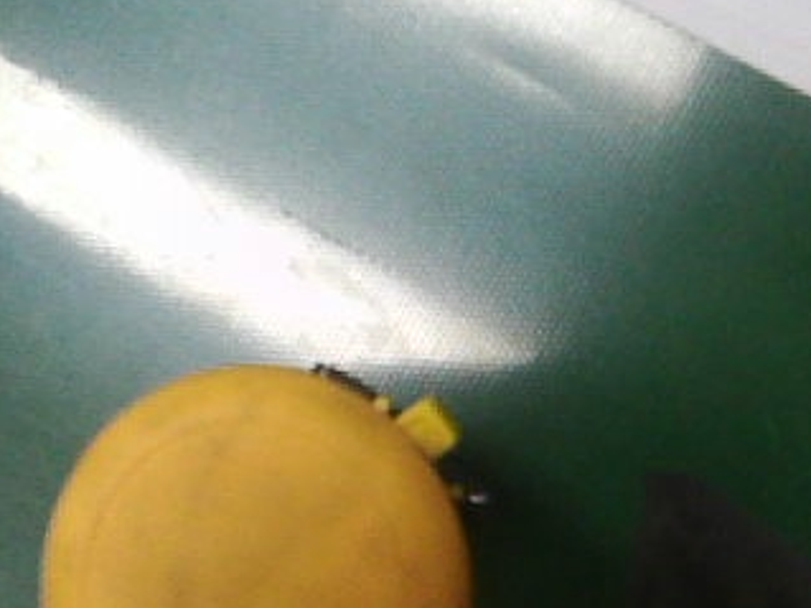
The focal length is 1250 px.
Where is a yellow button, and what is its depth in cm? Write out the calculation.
Position in the image: (260, 576)
Opposite edges: (41, 596), (469, 596)
Size in the image = 469 - 41 = 428 px
Physical size ≈ 4.3 cm
Distance = focal length × physical size / size in the image = 1250 × 4.3 / 428 = 12.6 cm
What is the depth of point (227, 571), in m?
0.12
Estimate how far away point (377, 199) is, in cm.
18.6
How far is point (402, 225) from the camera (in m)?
0.18
